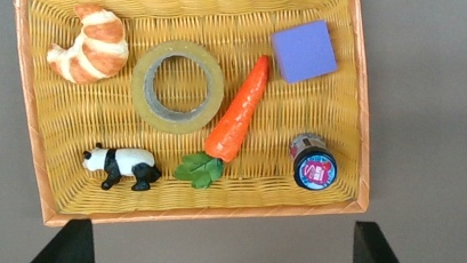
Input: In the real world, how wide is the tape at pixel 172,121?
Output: 10.8 cm
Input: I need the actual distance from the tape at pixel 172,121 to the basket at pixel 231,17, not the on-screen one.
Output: 15.0 cm
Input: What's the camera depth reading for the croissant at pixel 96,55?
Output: 51.5 cm
